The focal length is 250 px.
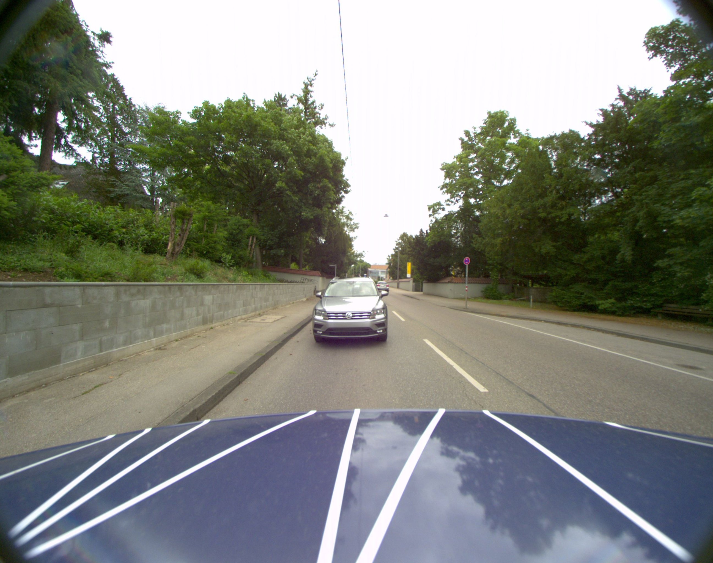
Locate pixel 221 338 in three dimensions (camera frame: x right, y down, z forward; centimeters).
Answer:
(-343, 137, 628)

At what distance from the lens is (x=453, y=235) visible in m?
23.7

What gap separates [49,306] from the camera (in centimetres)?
315

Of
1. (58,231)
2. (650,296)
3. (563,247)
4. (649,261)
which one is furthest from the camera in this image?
(563,247)

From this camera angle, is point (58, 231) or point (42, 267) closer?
point (42, 267)

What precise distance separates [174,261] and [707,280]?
59.2 ft

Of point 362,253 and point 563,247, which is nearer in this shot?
point 563,247

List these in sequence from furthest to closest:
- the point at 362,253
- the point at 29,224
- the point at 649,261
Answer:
the point at 362,253 > the point at 649,261 > the point at 29,224

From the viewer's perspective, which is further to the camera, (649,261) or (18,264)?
(649,261)

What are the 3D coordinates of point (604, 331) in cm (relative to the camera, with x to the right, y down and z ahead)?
(841, 161, 855)

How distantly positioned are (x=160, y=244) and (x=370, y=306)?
337 inches

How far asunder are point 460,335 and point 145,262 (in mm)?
10211

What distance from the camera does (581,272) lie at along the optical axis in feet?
43.5

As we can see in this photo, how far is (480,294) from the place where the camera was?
23.5 m

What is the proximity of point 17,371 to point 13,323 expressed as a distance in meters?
0.56

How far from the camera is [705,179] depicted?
841 cm

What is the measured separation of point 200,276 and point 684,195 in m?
16.7

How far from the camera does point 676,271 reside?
859cm

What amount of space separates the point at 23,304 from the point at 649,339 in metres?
13.6

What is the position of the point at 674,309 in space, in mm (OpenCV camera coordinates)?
(13075, 1027, 10341)

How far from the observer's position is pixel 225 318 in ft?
24.3

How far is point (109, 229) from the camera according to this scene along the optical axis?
7.75 metres

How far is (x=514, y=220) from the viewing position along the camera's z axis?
1387cm
